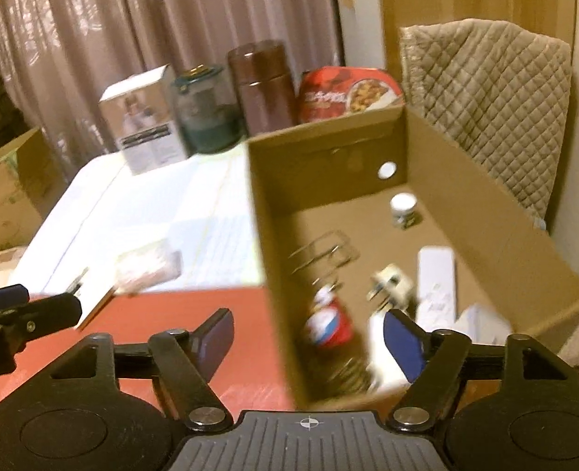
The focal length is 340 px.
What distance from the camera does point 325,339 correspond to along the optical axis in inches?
11.72

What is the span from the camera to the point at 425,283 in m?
0.340

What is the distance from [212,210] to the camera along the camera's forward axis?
54.2 cm

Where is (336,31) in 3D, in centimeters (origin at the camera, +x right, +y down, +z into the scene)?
(18.6, -85.9, 127.9)

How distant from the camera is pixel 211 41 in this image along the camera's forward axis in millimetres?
1363

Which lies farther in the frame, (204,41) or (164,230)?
(204,41)

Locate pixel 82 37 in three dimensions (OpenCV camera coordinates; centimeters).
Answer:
(-101.6, -94.1, 125.7)

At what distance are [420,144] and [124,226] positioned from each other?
1.608ft

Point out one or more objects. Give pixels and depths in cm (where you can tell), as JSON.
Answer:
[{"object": "white adapter", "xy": [391, 282], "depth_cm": 31.9}, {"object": "clear plastic packet", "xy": [144, 263]}, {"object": "white strip", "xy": [435, 277], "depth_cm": 34.2}, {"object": "small white-capped jar", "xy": [402, 208], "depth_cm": 41.1}, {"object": "open cardboard box", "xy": [273, 235]}]

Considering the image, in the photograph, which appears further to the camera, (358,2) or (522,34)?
(358,2)

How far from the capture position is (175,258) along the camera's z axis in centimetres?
47.0

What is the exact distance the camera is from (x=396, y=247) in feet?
1.356

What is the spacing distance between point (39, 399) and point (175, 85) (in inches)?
25.76

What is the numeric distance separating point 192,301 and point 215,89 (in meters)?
0.406

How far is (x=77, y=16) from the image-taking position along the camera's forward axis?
1.181 m

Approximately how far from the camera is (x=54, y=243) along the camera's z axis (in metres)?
0.572

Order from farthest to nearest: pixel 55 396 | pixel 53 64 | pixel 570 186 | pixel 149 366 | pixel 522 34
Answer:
pixel 53 64 → pixel 570 186 → pixel 522 34 → pixel 149 366 → pixel 55 396

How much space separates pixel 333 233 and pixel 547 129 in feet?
1.986
